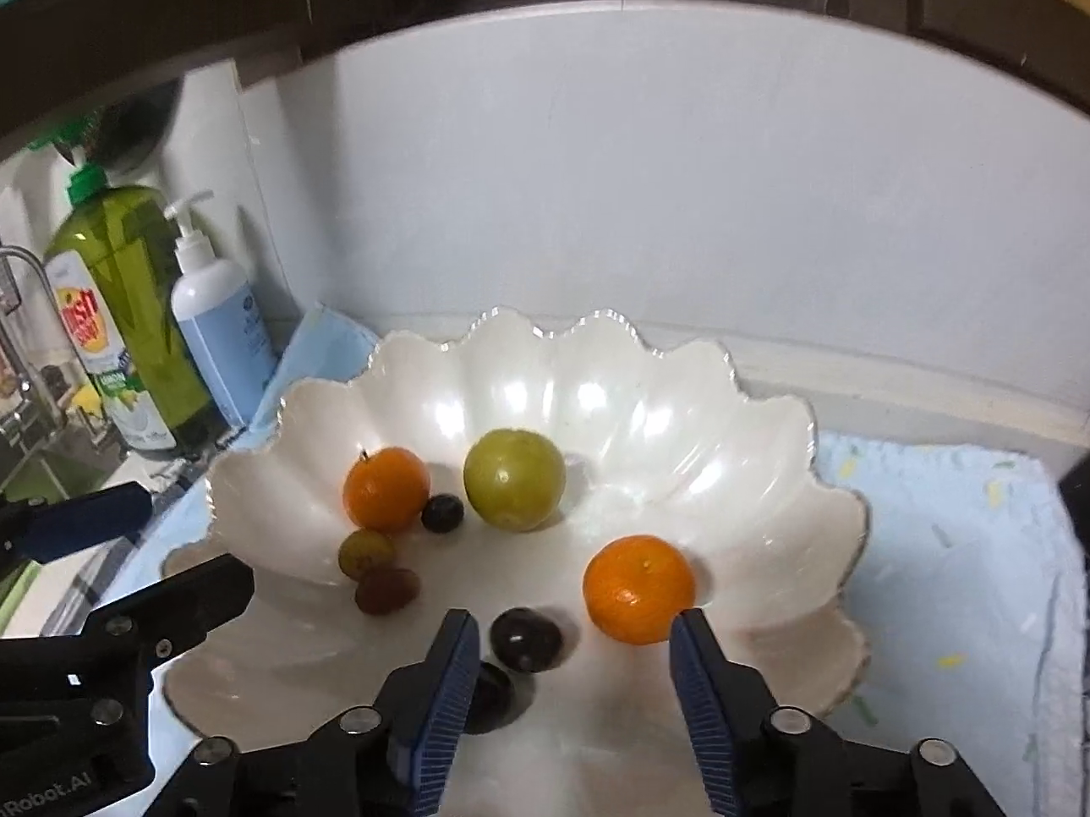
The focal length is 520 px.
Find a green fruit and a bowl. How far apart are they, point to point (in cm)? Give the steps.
Green fruit: pixel (512, 468), depth ≈ 23.1 cm
Bowl: pixel (592, 781), depth ≈ 15.7 cm
Difference in the image plane ≈ 11.3 cm
Depth difference = 23.1 - 15.7 = 7.4 cm
Distance = √(difference in the image plane² + depth difference²) = √(11.3² + 7.4²) = 13.5 cm
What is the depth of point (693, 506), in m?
0.25
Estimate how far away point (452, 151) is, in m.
0.24
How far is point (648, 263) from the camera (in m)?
0.27
